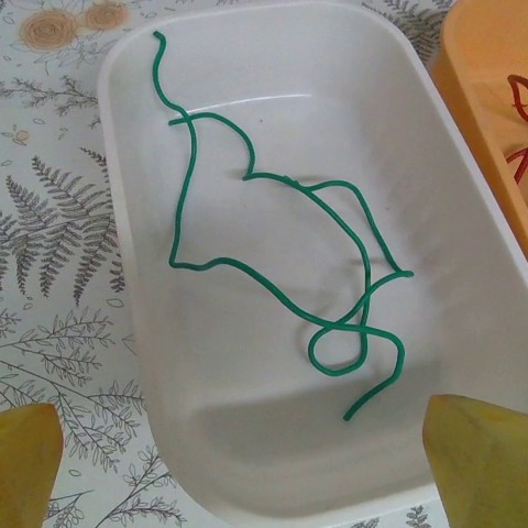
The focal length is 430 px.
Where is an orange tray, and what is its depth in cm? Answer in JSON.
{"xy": [495, 39], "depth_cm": 26.5}
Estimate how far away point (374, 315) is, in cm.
23.1
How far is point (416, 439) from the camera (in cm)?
20.7
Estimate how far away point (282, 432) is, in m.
0.208
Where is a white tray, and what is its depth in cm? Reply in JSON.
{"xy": [333, 98], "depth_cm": 27.4}
